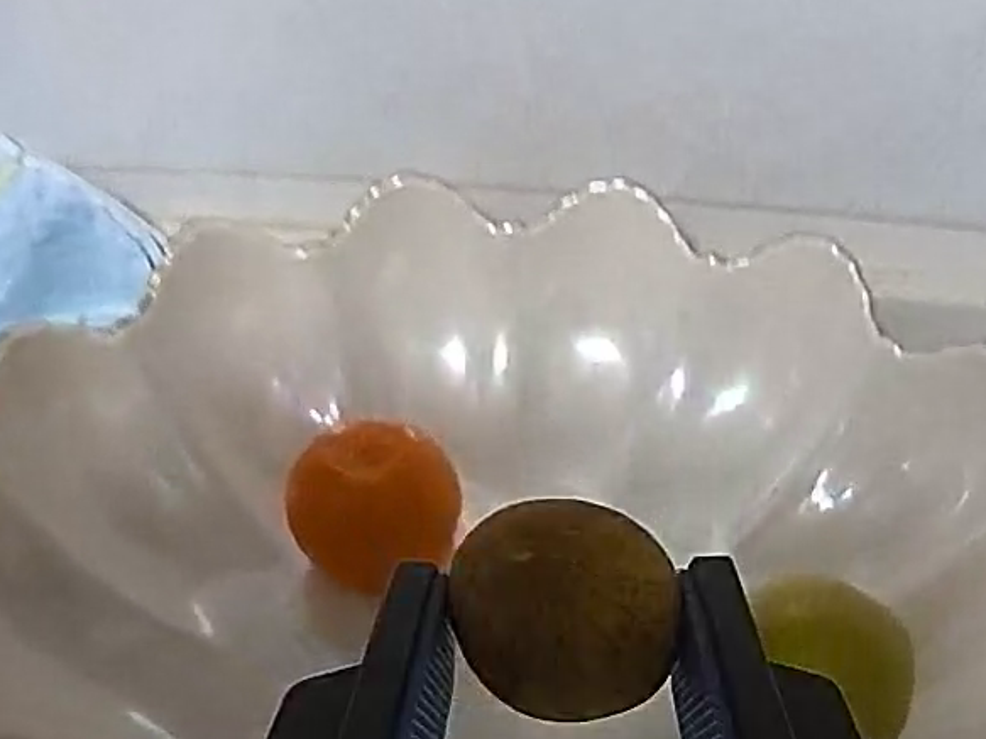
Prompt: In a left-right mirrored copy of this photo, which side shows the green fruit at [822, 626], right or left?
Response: left

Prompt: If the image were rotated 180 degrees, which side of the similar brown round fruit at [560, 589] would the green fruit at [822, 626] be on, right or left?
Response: left

